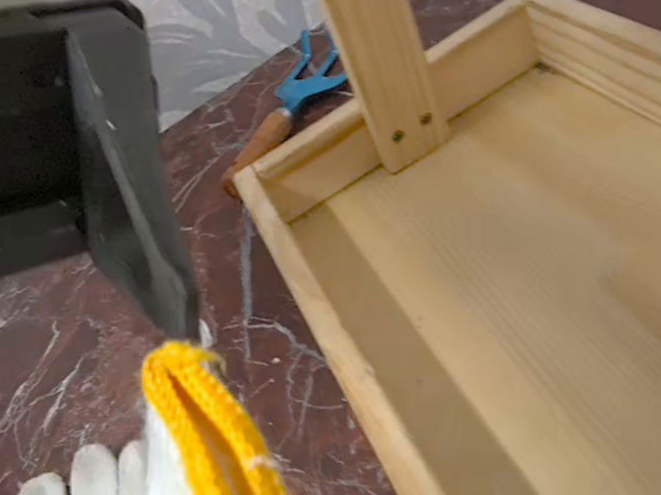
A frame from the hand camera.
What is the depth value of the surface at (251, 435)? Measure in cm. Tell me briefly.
About 10.5 cm.
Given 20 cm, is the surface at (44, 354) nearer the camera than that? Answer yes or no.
No.
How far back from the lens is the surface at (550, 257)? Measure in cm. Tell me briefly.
37.2 cm.
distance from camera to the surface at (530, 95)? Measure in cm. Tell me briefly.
46.8 cm from the camera.
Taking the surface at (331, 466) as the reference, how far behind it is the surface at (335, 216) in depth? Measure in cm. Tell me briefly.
Approximately 11.6 cm.
